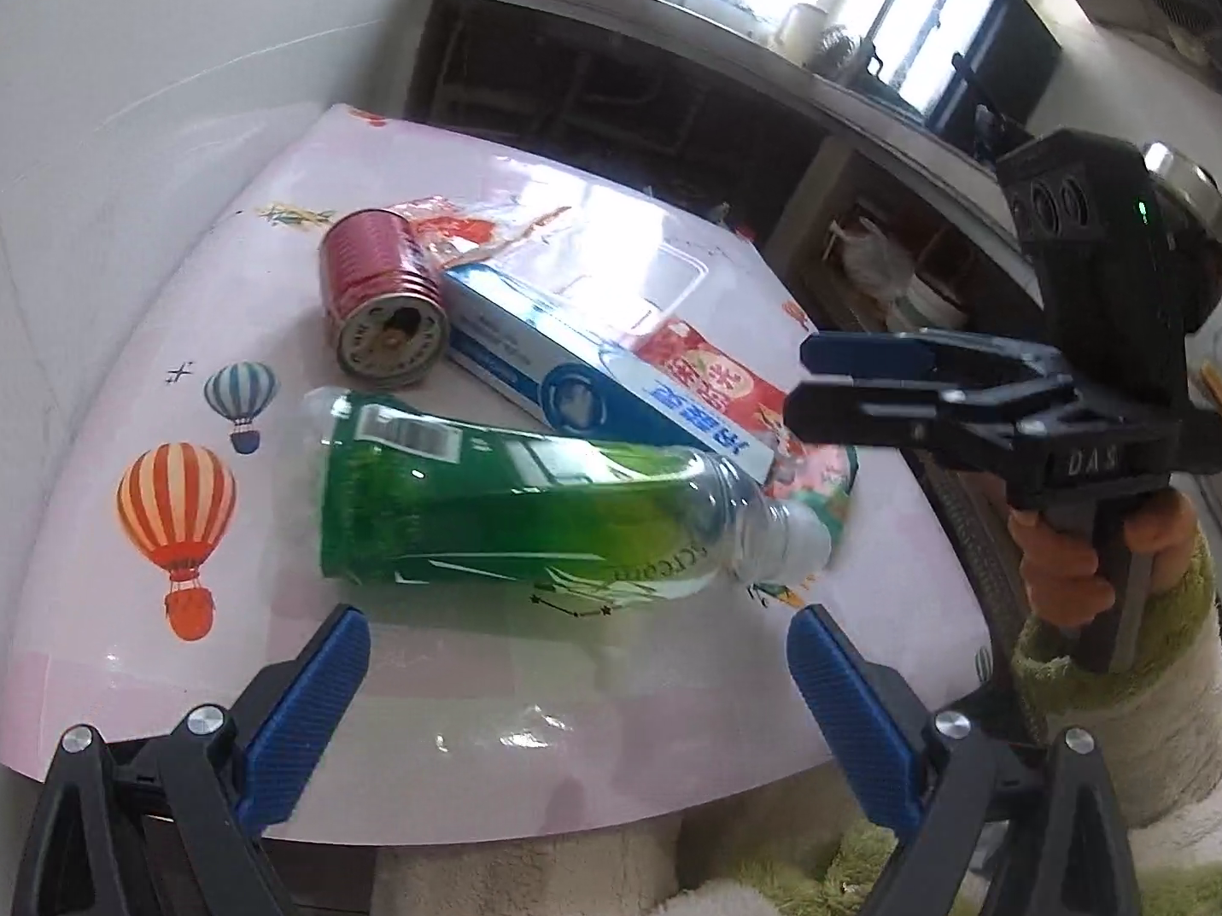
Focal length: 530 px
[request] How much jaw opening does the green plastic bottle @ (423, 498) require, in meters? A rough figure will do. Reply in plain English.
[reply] Looks like 0.05 metres.
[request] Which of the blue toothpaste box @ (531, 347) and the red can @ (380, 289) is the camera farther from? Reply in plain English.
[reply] That would be the blue toothpaste box.
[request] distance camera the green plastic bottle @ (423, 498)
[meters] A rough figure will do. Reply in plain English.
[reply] Maybe 0.16 metres.
